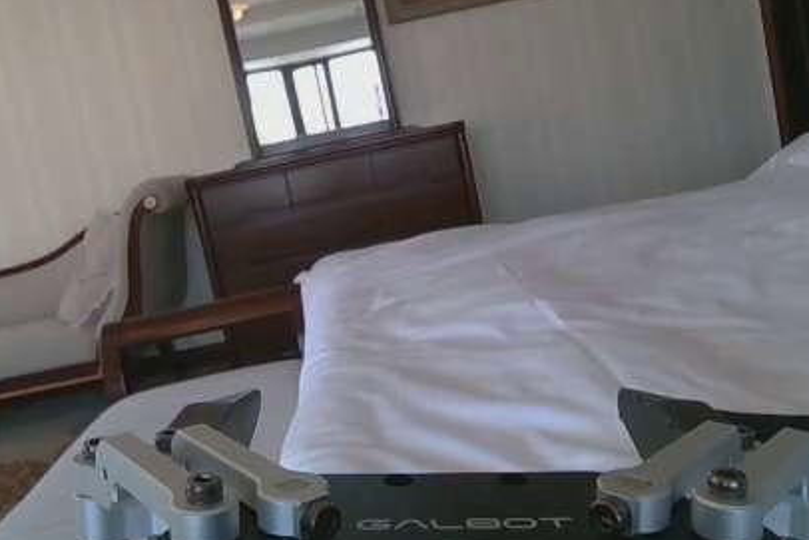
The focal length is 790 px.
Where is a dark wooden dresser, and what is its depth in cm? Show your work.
Location: (271, 214)
Endpoints: (202, 239), (471, 173)
Apparent size = sqrt((471 - 202)**2 + (239 - 173)**2) = 277 px
True size ~ 112.9 cm
Distance from the camera = focal length * true size / apparent size = 790 * 112.9 / 277 = 322.0 cm
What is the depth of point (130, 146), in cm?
361.9
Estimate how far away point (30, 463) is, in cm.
274.0
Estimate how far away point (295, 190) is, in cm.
319.6
